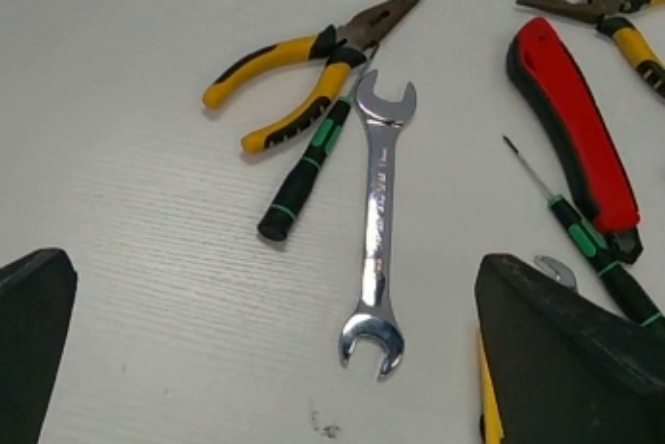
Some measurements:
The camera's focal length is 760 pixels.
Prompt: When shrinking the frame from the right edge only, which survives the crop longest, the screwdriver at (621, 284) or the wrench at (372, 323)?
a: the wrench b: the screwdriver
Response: a

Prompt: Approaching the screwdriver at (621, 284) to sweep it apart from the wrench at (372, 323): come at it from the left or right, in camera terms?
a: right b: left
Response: b

